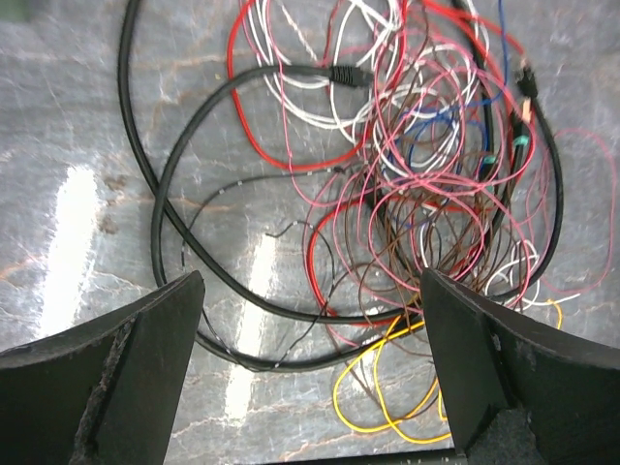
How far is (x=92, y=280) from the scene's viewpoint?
8.86 inches

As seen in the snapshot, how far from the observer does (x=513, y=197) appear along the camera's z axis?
35.4cm

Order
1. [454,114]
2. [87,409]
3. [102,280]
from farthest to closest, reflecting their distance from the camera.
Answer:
[454,114] → [102,280] → [87,409]

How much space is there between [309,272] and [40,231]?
0.550 feet

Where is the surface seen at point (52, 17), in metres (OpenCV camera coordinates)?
(-0.143, -0.118, 0.205)

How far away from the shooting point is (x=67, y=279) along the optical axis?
0.722ft

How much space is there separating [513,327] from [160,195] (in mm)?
200

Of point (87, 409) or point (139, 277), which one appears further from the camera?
point (139, 277)

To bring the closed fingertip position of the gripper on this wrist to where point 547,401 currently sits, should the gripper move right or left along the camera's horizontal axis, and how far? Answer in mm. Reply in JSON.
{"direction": "right", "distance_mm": 44}

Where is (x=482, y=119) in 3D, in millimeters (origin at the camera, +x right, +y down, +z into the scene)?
(144, -98, 325)

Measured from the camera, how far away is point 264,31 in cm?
24.8

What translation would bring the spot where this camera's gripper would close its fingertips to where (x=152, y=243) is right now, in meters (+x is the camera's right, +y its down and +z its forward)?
(-0.096, -0.013, 0.079)

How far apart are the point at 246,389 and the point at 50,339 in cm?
20.6

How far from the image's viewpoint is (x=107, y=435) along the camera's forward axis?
0.081m

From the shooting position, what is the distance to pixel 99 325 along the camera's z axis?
0.301 ft

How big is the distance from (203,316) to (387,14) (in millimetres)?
255

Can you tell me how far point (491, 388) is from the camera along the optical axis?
0.297ft

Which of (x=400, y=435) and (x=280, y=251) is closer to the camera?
(x=280, y=251)

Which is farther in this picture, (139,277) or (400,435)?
(400,435)

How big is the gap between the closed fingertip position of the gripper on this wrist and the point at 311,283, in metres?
0.132

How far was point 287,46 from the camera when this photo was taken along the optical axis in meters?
0.256

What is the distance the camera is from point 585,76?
0.377 metres

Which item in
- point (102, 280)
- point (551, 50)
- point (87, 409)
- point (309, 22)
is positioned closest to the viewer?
point (87, 409)

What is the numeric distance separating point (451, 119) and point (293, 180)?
0.147 meters

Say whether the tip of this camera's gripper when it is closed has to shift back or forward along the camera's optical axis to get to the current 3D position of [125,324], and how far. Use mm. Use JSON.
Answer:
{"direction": "back", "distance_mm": 57}

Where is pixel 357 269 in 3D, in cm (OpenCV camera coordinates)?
(3.3, 2.8, 29.4)

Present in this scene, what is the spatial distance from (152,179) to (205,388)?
5.67 inches
